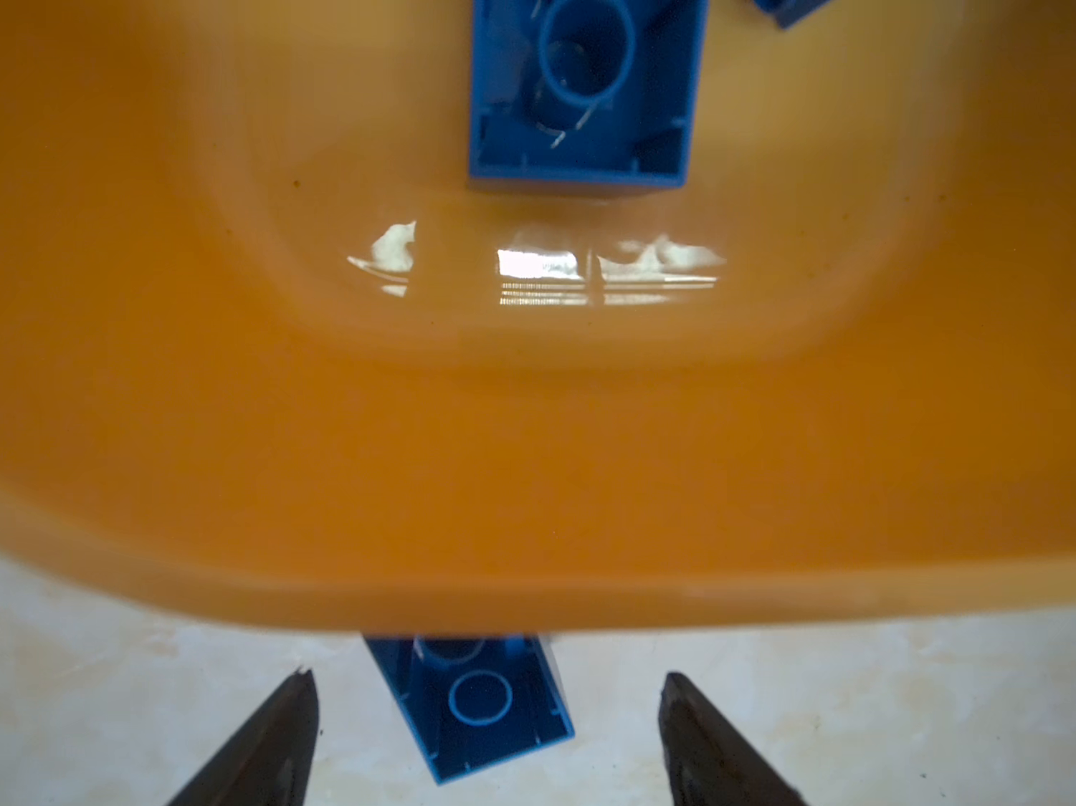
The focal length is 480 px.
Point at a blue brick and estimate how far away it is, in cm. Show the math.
Location: (480, 733)
Edge pixels: (401, 711), (549, 659)
Size in pixels = √((549 − 401)² + (711 − 659)²) = 157 px
True size ≈ 3.2 cm
Distance = focal length × true size / size in pixels = 480 × 3.2 / 157 = 9.8 cm
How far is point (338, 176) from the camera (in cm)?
8.8
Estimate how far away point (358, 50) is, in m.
0.083
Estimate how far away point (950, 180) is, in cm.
8.9
